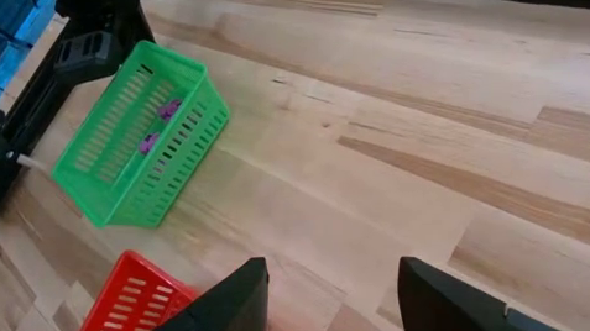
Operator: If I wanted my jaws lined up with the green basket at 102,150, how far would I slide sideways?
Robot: 8 inches to the left
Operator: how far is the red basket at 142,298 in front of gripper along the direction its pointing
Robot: approximately 6 inches
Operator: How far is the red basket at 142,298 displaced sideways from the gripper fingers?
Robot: 5 inches to the left
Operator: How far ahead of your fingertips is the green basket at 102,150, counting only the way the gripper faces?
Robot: approximately 11 inches
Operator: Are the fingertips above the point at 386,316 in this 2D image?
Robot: yes
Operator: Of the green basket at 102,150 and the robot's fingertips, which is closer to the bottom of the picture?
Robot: the robot's fingertips
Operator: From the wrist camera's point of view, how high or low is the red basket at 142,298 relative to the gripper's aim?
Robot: 5 inches down
